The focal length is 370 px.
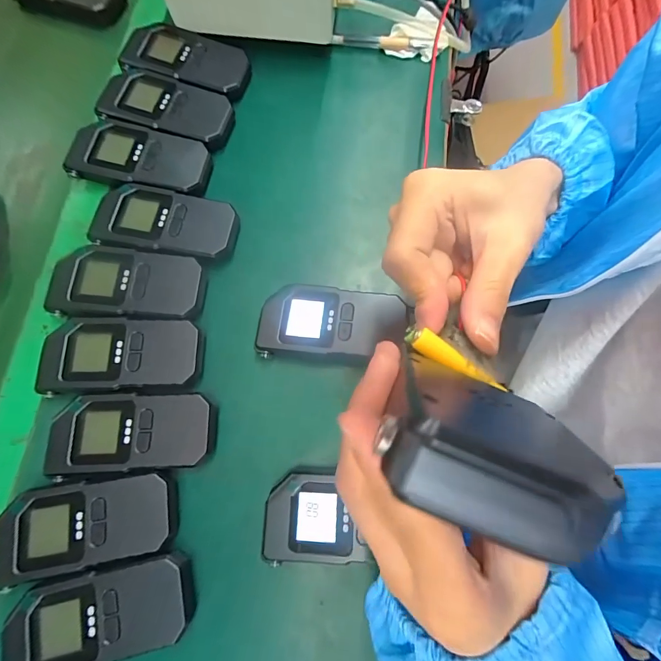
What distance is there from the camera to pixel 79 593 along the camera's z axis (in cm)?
25.8

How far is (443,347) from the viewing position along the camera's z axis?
151mm

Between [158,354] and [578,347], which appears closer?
[578,347]

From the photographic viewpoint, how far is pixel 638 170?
0.755 ft

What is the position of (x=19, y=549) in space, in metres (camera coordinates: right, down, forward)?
(-0.209, 0.147, 0.261)

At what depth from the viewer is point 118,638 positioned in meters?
0.250

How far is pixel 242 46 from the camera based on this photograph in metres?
0.363

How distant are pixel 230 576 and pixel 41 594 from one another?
120 mm

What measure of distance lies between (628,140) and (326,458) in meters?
0.330

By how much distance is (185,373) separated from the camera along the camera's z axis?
0.957 feet

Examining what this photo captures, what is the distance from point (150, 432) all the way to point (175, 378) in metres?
0.042

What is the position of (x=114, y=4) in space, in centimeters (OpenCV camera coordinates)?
(-23.6, -35.8, 40.6)

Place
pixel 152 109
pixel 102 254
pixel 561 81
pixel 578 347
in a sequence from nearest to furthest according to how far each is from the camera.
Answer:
pixel 578 347 → pixel 102 254 → pixel 152 109 → pixel 561 81

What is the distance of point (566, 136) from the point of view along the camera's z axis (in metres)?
0.227

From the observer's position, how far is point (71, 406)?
11.27 inches

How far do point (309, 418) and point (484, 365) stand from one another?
19.4cm

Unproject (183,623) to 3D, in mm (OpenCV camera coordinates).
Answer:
(-96, 193, 251)

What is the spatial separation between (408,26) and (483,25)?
0.516 m

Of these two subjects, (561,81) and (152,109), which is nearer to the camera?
(152,109)

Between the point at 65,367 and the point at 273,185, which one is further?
the point at 273,185

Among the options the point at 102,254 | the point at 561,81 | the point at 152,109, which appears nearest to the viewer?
the point at 102,254

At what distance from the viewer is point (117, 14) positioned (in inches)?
16.25

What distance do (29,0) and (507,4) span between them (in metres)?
0.767
